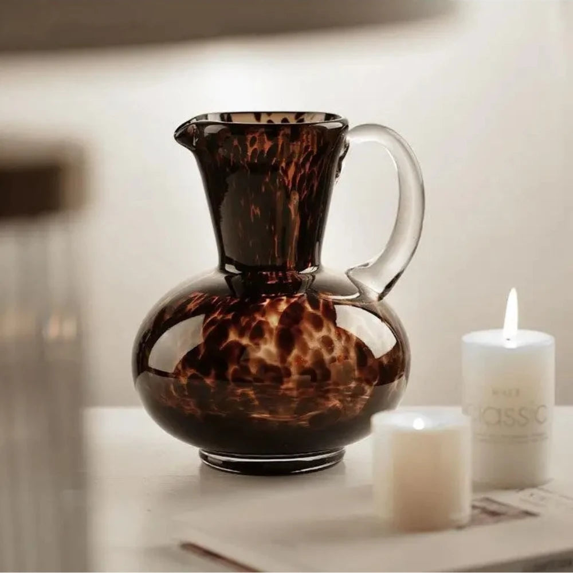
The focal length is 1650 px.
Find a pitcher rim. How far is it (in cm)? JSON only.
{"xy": [259, 124], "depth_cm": 98.0}
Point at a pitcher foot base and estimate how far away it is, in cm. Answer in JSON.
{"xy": [272, 462], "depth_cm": 100.6}
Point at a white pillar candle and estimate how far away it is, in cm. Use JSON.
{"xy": [510, 403], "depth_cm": 97.1}
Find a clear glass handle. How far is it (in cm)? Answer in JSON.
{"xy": [406, 215], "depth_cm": 104.4}
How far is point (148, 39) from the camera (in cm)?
136.9
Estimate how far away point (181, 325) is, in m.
0.99
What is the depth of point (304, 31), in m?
1.37
